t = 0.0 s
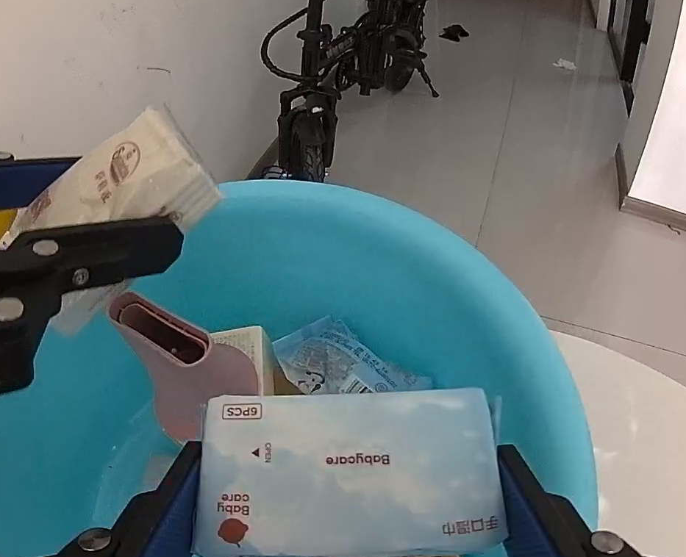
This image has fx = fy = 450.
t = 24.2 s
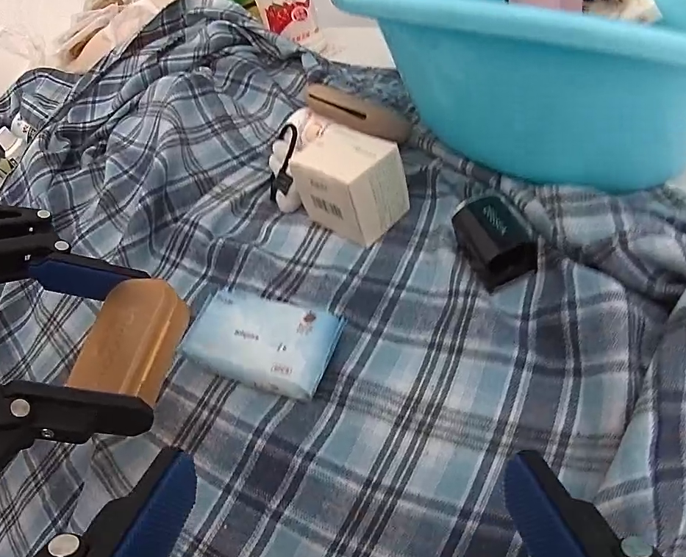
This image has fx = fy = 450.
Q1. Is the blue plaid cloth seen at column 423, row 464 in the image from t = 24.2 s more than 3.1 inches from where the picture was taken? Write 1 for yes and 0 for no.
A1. 1

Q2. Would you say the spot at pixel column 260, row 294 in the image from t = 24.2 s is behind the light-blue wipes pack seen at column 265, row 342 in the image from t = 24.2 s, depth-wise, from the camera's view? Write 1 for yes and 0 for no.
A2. 1

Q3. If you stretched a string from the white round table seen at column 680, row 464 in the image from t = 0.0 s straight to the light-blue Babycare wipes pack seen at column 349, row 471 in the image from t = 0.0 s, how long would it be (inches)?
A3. 9.9 inches

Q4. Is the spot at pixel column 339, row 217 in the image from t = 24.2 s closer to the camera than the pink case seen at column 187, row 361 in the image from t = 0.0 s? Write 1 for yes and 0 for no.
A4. 0

